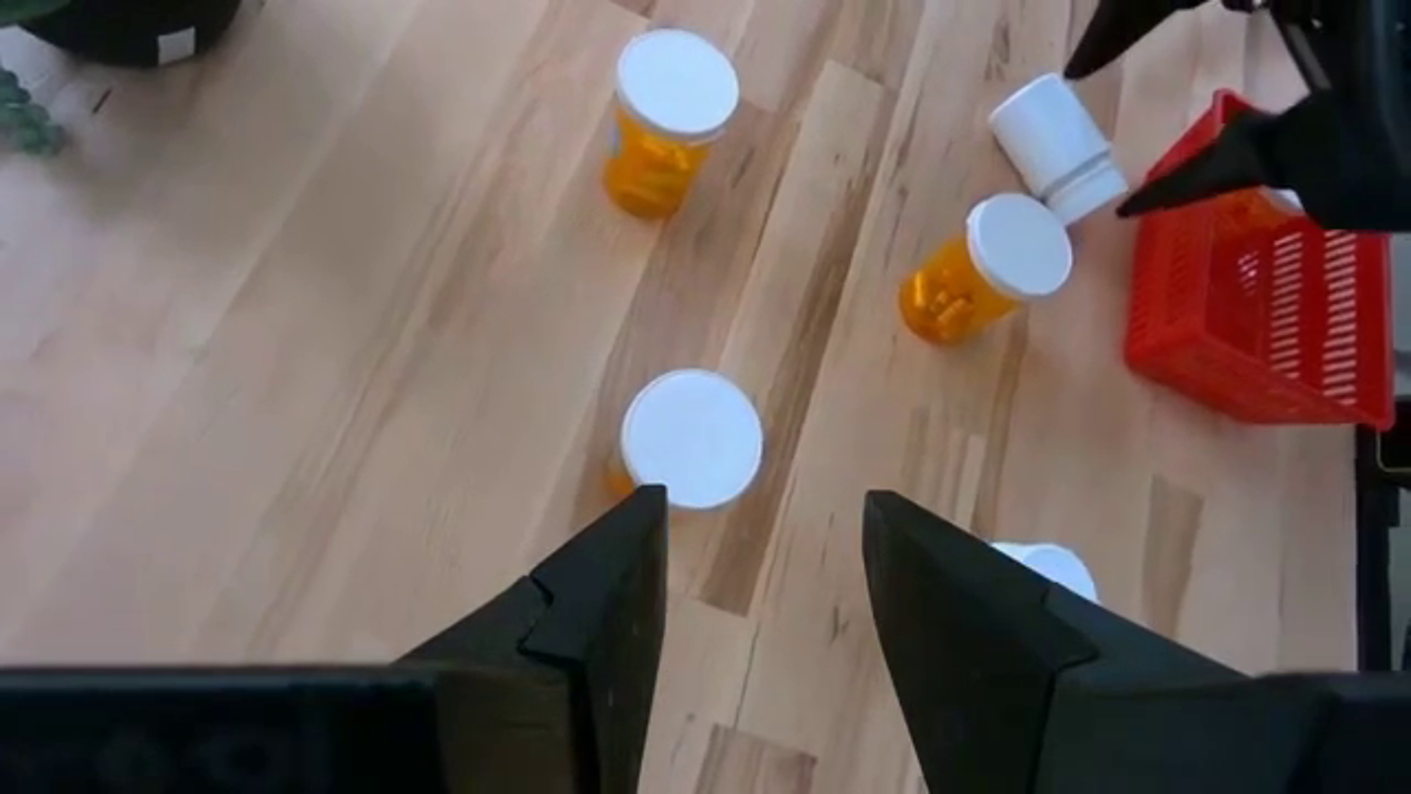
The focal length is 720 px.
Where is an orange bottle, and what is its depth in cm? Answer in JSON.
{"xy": [677, 84], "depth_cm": 25.8}
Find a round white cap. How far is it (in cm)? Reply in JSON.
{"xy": [693, 433], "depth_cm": 22.5}
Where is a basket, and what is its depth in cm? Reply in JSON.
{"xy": [1262, 296], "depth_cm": 40.6}
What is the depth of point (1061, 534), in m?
0.330
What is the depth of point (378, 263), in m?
0.278
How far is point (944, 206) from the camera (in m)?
0.364
